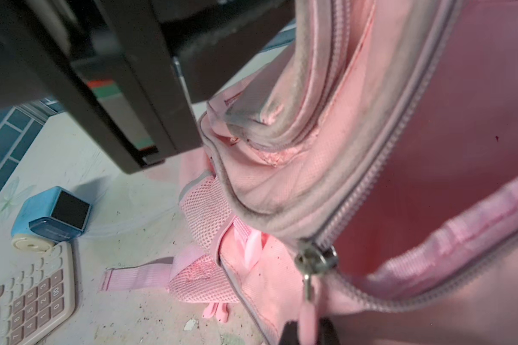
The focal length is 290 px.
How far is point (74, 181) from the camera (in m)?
0.524
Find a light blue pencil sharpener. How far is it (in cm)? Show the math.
Position in the image: (53, 217)
Edge pixels: (37, 194), (59, 242)
Apparent span = √((59 - 37)² + (242 - 194)²) = 53 px
Actual span ≈ 7.2 cm
Depth = focal length × actual span / apparent span = 290 × 7.2 / 53 = 39.4 cm
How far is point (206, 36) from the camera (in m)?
0.074
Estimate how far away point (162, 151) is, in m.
0.095
